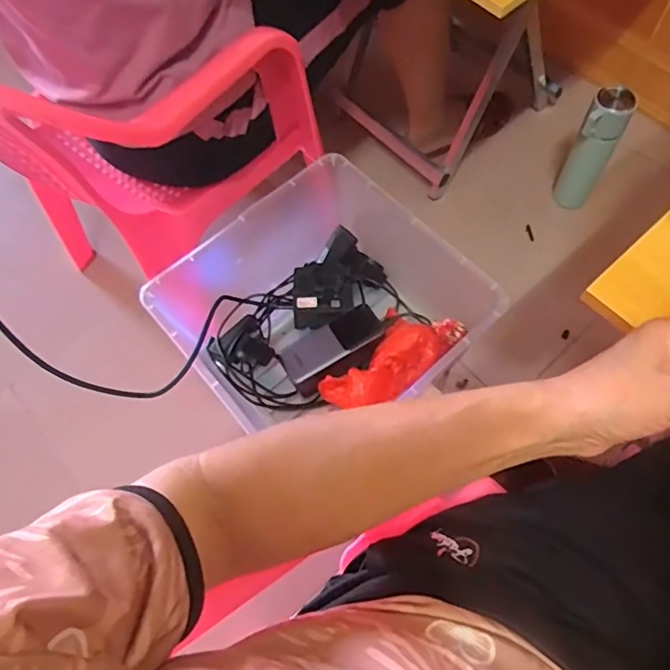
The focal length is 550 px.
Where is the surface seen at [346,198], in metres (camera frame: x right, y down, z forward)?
(0.016, -0.184, 0.735)

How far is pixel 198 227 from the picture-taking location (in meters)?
0.755

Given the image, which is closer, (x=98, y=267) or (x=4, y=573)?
(x=4, y=573)

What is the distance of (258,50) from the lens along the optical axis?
585mm

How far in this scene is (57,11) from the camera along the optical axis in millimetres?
549

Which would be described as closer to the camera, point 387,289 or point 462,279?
point 462,279

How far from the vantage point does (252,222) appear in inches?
26.66

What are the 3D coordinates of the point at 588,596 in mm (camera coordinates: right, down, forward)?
(186, 192, 397)

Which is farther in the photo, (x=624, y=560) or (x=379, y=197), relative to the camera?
(x=379, y=197)

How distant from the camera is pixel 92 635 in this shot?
8.96 inches

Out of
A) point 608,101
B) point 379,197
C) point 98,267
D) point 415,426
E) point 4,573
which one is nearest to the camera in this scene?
point 4,573

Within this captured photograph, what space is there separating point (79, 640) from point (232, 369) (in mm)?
494

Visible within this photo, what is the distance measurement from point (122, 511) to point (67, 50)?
0.498m

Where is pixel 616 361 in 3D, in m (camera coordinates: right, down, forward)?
(0.158, 0.015, 0.300)

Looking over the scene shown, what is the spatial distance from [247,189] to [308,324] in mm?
224

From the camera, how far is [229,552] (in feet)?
1.099

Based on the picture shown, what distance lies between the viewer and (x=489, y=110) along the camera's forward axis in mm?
1089

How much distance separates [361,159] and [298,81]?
1.781ft

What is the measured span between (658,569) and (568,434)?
0.799ft

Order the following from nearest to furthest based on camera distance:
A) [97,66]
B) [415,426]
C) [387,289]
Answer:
1. [415,426]
2. [97,66]
3. [387,289]

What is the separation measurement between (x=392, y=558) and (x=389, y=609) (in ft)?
0.270

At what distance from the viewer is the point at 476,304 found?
60.2cm

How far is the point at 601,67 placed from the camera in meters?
1.142
